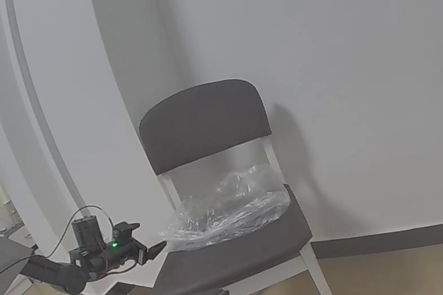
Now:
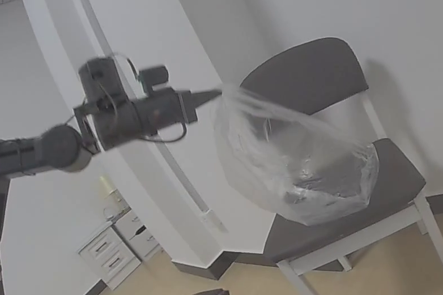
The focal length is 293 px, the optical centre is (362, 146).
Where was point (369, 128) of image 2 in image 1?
[269, 172]
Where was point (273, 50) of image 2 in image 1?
[184, 83]
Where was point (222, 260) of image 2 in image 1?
[116, 292]
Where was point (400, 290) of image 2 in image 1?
out of view
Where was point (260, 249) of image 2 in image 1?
[152, 283]
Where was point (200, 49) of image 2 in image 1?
[110, 72]
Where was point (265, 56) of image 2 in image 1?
[176, 86]
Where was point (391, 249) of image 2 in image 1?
[287, 291]
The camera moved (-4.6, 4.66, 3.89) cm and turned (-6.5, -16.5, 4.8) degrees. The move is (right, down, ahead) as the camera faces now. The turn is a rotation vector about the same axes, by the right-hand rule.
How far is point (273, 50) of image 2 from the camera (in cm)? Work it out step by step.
In image 1: (184, 83)
Lens distortion: too large to triangulate
Estimated depth ≈ 105.7 cm
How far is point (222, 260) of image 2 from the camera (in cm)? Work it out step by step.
In image 1: (116, 292)
Lens distortion: too large to triangulate
Estimated depth ≈ 146.9 cm
